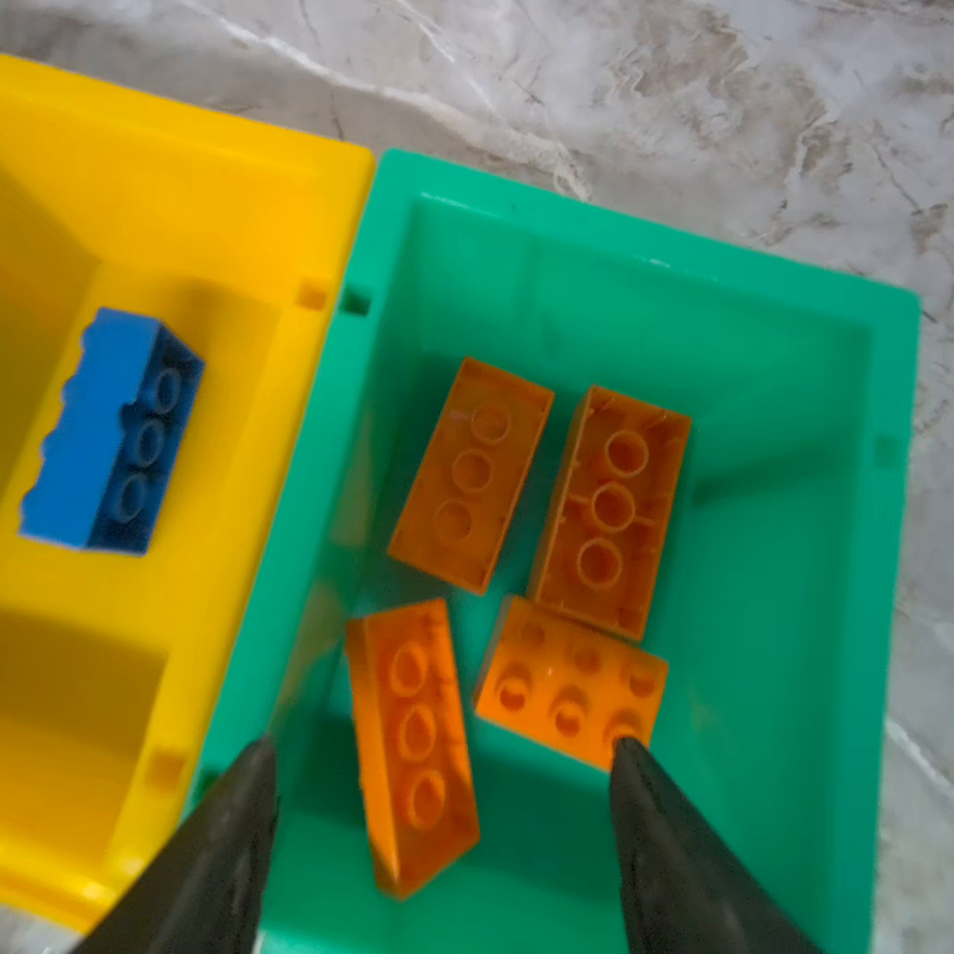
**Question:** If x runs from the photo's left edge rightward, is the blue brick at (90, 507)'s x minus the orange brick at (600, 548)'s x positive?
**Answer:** No.

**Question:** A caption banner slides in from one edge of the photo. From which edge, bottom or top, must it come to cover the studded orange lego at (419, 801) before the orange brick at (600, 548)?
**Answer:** Bottom.

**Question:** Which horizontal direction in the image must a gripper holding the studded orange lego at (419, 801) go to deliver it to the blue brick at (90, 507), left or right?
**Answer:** Left.

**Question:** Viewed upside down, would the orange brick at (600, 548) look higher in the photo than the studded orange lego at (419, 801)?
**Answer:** No.

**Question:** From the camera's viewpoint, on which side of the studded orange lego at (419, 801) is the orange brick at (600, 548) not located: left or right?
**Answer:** Left.

